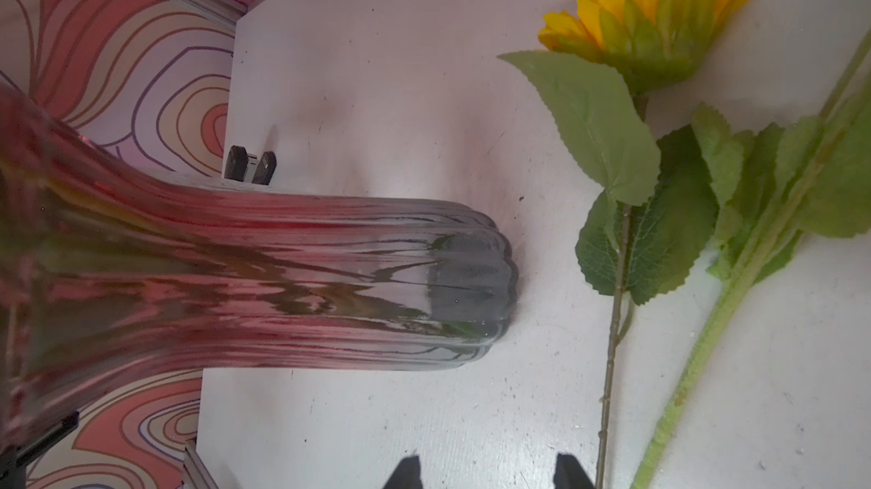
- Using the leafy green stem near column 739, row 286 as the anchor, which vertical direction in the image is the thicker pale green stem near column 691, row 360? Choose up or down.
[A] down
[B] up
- [A] down
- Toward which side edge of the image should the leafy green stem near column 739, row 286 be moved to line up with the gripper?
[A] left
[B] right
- [A] left
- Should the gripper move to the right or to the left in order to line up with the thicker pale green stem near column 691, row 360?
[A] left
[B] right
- [B] right
